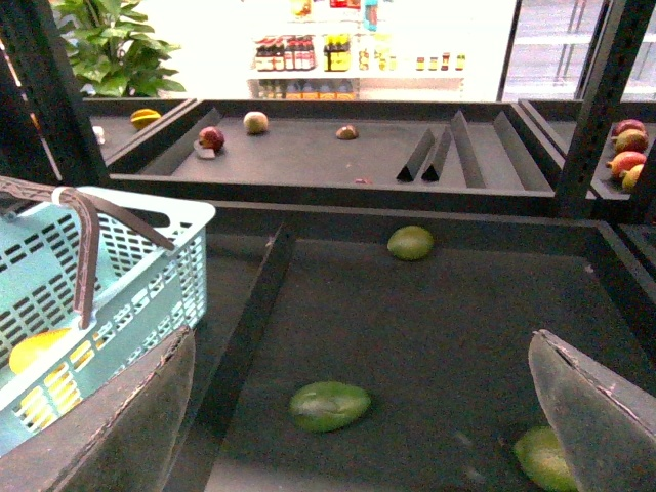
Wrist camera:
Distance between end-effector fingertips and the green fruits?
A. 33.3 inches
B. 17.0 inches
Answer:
B
